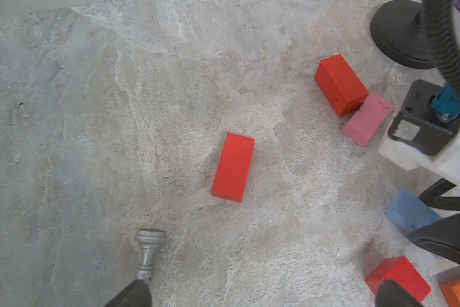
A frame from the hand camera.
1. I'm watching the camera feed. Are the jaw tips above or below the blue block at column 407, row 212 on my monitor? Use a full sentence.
The jaw tips appear below the blue block at column 407, row 212 in the camera image.
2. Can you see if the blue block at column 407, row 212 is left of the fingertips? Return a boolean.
False
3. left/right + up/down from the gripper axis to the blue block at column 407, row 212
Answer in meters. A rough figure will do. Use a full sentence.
It's 0.13 m to the right and 0.07 m down in the gripper's frame.
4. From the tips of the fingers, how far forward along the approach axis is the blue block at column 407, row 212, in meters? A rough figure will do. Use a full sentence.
The remaining forward travel before the fingers are even with the blue block at column 407, row 212 is 0.12 m.
